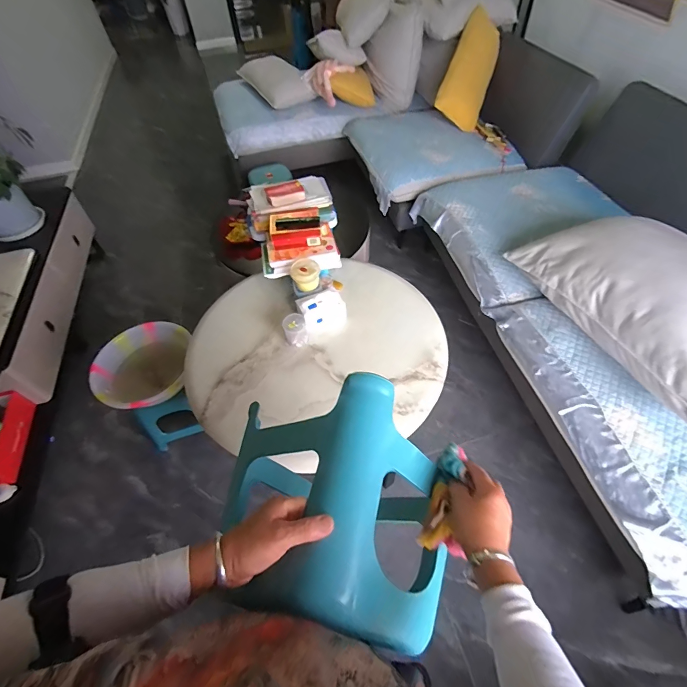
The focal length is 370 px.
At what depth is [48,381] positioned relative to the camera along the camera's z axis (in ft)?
5.776

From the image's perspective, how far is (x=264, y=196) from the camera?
4.587ft

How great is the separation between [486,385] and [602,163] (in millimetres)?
1511

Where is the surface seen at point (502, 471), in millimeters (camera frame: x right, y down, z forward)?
(622, 498, 1448)

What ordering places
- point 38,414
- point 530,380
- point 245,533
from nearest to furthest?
1. point 245,533
2. point 530,380
3. point 38,414

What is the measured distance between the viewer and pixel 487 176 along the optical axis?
1923 mm

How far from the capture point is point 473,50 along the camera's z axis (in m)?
2.061

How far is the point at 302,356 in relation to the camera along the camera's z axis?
1220 millimetres

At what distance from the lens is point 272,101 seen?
233.9 centimetres

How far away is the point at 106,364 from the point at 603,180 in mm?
2696

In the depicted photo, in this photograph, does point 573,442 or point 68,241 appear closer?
point 573,442

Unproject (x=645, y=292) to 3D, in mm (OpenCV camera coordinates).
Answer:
(865, -145, 1063)

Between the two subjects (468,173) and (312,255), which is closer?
(312,255)

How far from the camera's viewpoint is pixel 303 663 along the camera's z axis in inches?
10.55

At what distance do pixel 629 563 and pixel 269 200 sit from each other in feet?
5.620

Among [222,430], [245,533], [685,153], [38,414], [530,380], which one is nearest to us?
[245,533]

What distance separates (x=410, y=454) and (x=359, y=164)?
91.81 inches

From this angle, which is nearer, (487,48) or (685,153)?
(685,153)

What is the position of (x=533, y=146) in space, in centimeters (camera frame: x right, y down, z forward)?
(104.8, -108.8, 204.7)

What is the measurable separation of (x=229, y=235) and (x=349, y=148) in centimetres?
123.3

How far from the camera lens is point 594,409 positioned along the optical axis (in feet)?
3.583

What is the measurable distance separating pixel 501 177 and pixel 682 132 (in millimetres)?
862

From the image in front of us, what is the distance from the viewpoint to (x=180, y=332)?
1.484 m
